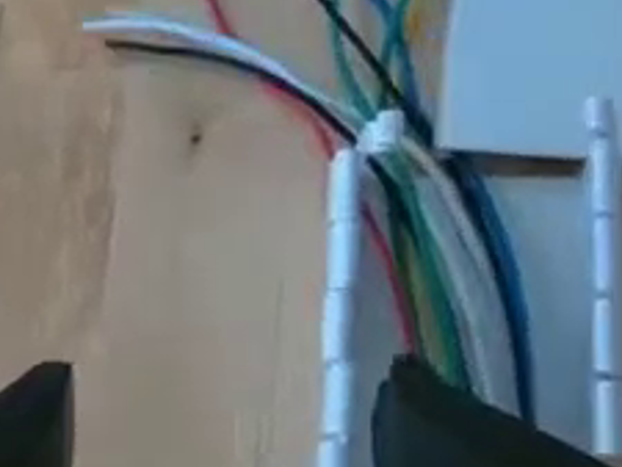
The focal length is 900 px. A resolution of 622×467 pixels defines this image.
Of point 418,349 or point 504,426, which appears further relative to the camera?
point 418,349

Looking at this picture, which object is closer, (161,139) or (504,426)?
(504,426)

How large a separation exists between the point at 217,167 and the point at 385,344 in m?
0.06

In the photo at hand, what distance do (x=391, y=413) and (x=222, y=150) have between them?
0.15 meters

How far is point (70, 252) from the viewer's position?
0.24m

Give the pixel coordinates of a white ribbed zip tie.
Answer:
(346, 344)

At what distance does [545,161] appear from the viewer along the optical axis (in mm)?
227

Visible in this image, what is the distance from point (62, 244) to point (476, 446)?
17.5 centimetres

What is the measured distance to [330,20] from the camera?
9.66 inches

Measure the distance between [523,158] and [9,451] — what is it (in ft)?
0.57

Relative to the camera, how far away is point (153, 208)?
0.24 metres

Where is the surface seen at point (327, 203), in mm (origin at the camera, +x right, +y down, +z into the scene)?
(3, -8, 232)

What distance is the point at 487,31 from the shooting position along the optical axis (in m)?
0.23

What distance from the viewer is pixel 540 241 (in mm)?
221

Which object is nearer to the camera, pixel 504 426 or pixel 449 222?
pixel 504 426

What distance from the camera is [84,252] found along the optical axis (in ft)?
0.78

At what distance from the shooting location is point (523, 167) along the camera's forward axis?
0.23 metres

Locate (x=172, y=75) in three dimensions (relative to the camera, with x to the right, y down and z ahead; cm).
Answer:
(-3.9, -4.4, 24.8)
